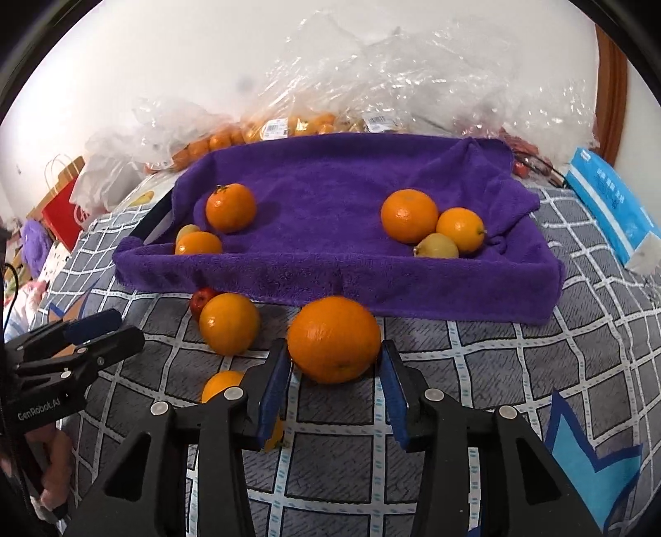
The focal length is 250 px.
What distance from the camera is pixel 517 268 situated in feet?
0.35

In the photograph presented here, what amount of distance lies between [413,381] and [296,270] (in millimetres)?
77

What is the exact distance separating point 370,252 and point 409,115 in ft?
0.77

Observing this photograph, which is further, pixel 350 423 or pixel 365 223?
pixel 365 223

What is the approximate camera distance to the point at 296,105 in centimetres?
32.3

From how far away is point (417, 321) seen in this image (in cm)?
13.6

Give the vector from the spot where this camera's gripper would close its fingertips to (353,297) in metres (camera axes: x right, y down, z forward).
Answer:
(0.008, -0.028, 0.004)

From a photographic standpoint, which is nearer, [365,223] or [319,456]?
[319,456]

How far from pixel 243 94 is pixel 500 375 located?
0.55 m

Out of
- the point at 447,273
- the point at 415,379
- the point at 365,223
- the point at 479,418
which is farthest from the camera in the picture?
the point at 365,223

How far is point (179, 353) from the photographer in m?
0.13

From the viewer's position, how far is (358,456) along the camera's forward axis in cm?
9.3

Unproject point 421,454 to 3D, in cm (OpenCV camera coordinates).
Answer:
(3.7, 7.6, 8.8)

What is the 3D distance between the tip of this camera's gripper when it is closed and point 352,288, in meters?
0.03

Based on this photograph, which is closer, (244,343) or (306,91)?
(244,343)

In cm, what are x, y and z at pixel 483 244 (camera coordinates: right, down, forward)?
(10.5, -2.6, 15.8)

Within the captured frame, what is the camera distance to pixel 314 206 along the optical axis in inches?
8.37

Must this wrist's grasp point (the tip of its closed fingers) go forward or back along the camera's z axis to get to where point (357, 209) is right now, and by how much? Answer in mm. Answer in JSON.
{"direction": "forward", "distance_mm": 72}

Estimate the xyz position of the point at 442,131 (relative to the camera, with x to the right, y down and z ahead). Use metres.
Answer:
(0.144, -0.202, 0.277)

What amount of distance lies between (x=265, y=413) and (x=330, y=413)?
47 millimetres

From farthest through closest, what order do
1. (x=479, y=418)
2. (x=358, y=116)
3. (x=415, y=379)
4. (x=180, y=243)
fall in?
1. (x=358, y=116)
2. (x=180, y=243)
3. (x=415, y=379)
4. (x=479, y=418)

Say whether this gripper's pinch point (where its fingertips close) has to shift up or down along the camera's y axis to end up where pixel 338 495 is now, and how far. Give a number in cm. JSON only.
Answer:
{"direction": "down", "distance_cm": 5.4}

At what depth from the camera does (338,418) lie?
0.351ft

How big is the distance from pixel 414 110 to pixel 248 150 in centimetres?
21.8

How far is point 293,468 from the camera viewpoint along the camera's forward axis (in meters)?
0.09

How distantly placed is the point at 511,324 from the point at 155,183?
1.728 feet

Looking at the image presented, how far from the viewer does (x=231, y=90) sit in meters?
0.36
